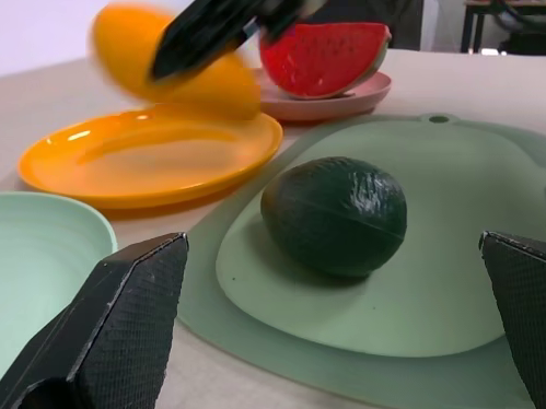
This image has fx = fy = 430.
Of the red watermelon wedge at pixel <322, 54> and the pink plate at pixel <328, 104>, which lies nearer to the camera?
the pink plate
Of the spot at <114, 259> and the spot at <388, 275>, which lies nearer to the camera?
the spot at <114, 259>
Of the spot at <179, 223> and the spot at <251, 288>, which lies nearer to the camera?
the spot at <251, 288>
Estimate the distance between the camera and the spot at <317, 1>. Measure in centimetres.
26.4 cm
